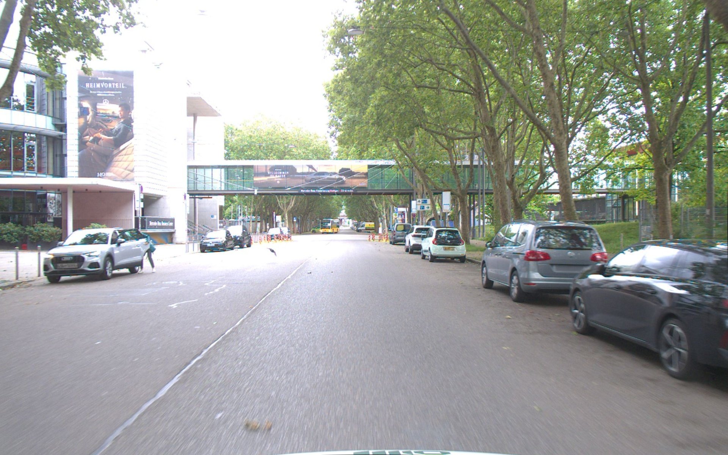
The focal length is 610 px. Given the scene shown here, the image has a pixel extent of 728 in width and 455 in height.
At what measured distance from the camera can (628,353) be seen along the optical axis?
7762 millimetres

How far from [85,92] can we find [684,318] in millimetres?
52149

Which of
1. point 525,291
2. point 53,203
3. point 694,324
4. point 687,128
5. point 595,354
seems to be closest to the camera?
point 694,324

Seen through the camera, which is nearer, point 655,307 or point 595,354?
point 655,307

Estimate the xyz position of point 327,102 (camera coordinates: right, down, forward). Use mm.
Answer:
(-2777, -7529, 39988)

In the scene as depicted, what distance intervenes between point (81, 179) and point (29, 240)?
10045 mm

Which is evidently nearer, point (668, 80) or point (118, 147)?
point (668, 80)

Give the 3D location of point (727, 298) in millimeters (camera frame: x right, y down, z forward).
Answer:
(3482, 697, 5971)

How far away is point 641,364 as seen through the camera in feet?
23.3

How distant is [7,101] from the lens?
18928 millimetres

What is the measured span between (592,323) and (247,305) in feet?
21.0

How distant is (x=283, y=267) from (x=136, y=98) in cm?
3354

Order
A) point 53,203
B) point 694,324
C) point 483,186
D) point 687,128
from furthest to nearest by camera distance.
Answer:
1. point 483,186
2. point 53,203
3. point 687,128
4. point 694,324

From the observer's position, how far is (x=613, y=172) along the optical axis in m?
42.4

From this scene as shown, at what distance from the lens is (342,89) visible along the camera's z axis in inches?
1170

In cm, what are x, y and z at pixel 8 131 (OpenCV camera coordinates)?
(-2736, -664, 4627)

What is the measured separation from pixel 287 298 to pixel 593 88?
31.9m

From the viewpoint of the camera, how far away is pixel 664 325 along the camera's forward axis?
6885mm

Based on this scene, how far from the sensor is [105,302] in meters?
12.9

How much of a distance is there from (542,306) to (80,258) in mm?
13680

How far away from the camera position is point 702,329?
6116 millimetres

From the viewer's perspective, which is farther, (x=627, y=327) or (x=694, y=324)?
(x=627, y=327)

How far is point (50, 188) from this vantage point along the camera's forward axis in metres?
42.7
